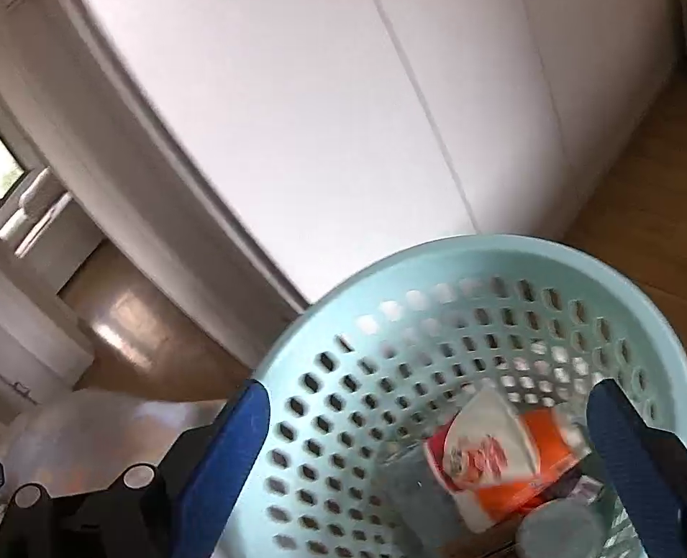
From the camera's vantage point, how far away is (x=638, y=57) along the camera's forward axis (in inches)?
42.00

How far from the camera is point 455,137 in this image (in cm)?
74.7

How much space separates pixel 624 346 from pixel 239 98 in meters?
0.49

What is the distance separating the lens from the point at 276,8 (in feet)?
1.59

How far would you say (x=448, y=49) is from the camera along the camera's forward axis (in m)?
0.67

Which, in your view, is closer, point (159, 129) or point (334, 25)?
point (159, 129)

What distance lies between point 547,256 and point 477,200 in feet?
2.08

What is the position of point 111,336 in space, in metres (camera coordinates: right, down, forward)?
(-1.355, 0.324, 2.300)

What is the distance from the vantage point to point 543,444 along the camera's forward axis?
0.31m

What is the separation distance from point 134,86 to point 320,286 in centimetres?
38.8

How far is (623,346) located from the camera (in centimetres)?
20.7

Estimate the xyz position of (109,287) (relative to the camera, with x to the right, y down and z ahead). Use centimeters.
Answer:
(-162.4, 6.6, 274.9)

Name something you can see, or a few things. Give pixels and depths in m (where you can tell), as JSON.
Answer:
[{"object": "light blue perforated basket", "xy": [318, 472], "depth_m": 0.309}, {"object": "orange cup", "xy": [545, 436], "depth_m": 0.308}, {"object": "clear bottle", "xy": [557, 538]}]

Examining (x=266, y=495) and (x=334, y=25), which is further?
(x=334, y=25)

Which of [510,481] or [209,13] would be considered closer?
[510,481]

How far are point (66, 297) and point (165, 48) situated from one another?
3495 mm

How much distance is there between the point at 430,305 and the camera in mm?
318

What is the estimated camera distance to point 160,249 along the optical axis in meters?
1.09
